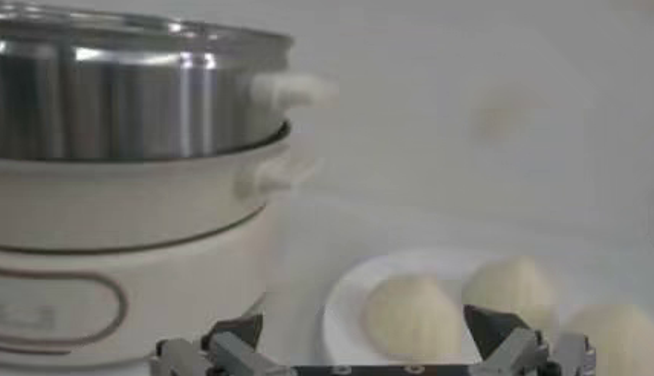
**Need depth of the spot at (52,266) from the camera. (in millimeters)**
Depth: 304 millimeters.

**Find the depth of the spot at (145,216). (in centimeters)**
That's 31.5 centimeters.

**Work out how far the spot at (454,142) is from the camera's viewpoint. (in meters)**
The depth is 0.689 meters.

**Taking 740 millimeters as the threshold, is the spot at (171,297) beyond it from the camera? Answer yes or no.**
No.

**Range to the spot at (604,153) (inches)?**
I'd say 26.0 inches.

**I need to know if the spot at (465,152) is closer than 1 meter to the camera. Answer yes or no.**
Yes.

